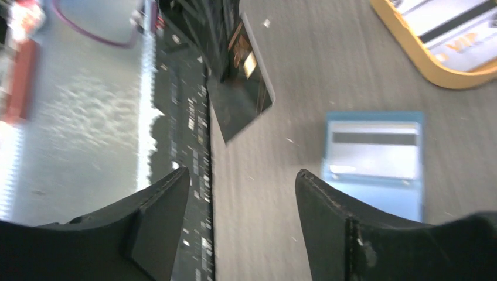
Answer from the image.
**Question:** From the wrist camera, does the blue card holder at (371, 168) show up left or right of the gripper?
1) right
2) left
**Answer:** 1

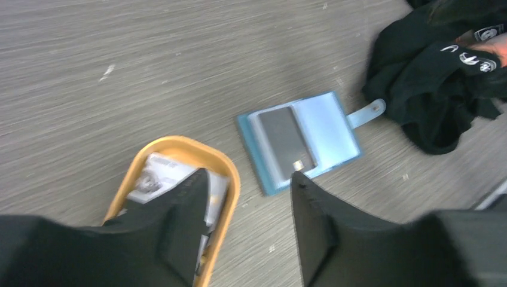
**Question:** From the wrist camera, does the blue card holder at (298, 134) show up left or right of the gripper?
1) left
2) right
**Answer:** 2

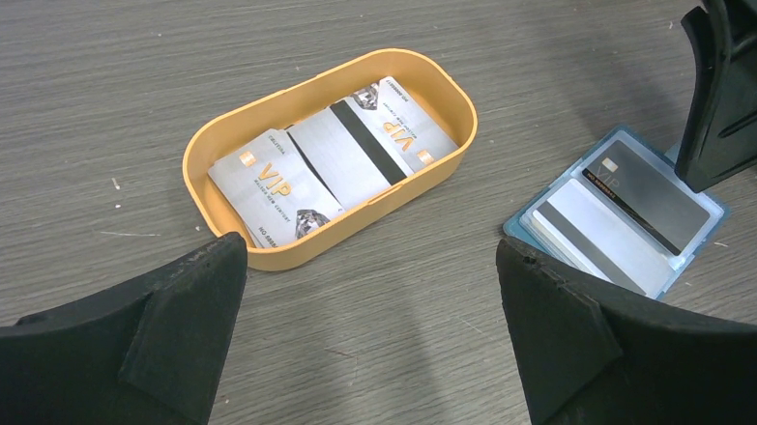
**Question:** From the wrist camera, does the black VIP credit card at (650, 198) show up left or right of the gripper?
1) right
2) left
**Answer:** 1

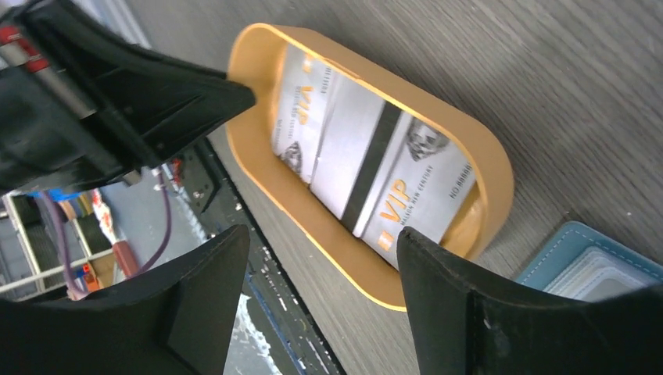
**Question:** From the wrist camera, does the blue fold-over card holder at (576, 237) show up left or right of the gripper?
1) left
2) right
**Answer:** 2

